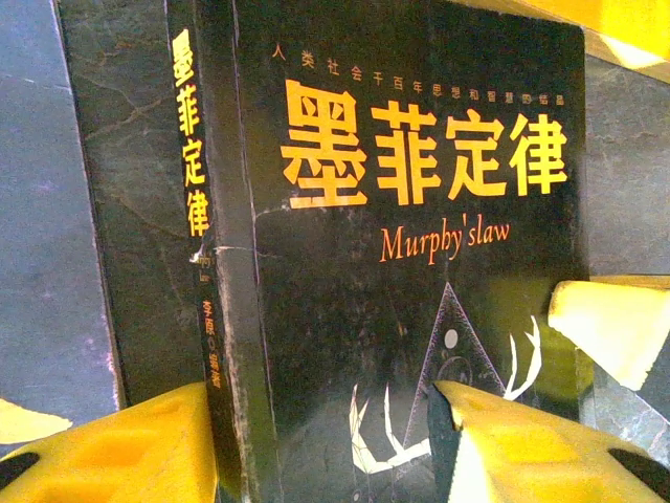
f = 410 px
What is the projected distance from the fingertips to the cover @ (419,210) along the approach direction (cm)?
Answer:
Approx. 3.8 centimetres
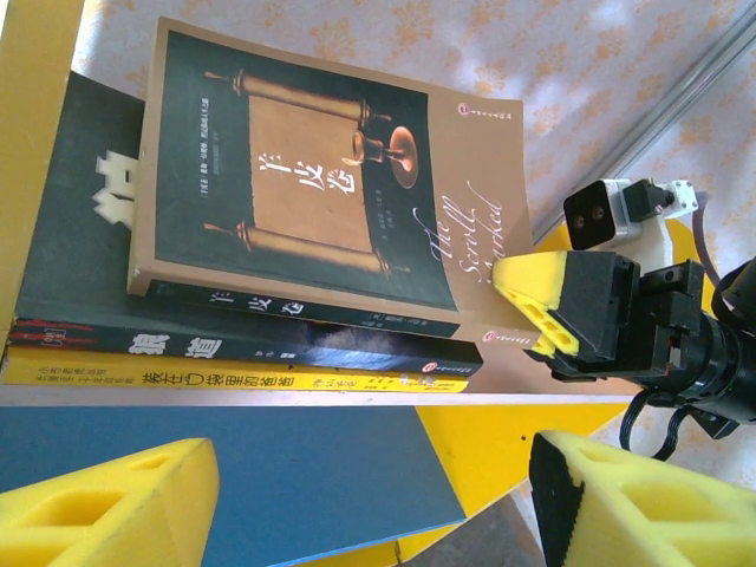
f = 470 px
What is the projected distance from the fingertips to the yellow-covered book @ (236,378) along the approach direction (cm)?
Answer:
Approx. 7.4 centimetres
